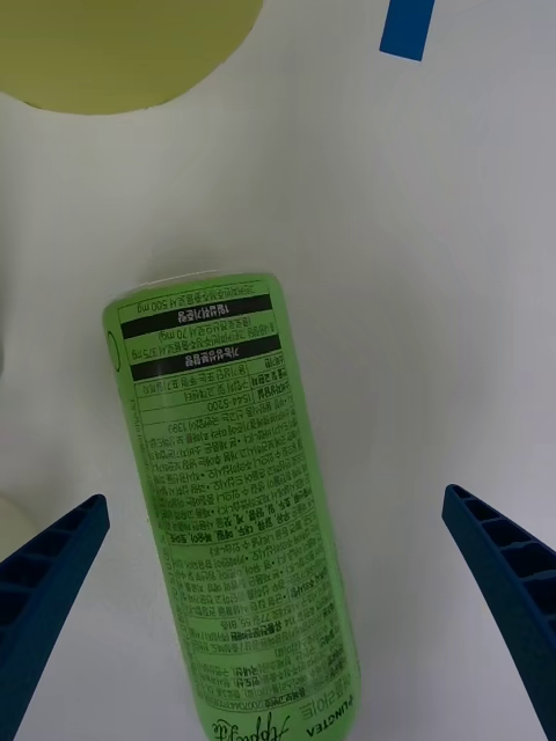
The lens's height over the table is 19.9 cm.
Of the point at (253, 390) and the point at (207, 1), the point at (207, 1) is lower.
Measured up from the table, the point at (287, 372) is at 5.2 cm.
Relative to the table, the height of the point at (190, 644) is 5.6 cm.
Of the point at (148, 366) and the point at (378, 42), the point at (148, 366) is higher.
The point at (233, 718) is 6.2 cm above the table.
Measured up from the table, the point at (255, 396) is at 6.2 cm.
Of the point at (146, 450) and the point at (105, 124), the point at (105, 124) is lower.
